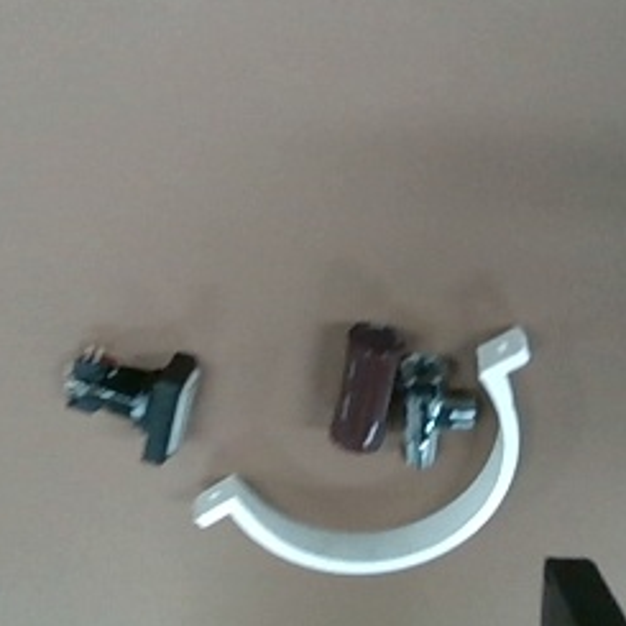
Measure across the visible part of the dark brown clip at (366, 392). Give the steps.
True span ≈ 6.7 cm
Edge pixels: (355, 453), (379, 325)
Span in the image = √((379 - 355)² + (453 - 325)²) = 130 px
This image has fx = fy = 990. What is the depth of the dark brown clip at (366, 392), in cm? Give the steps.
Distance from the camera = focal length × true span / span in the image = 990 × 6.7 / 130 = 51.0 cm
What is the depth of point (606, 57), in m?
0.448
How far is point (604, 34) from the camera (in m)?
0.444
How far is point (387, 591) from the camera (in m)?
0.576
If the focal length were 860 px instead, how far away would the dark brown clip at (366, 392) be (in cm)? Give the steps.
Distance from the camera = focal length × true span / span in the image = 860 × 6.7 / 130 = 44.3 cm
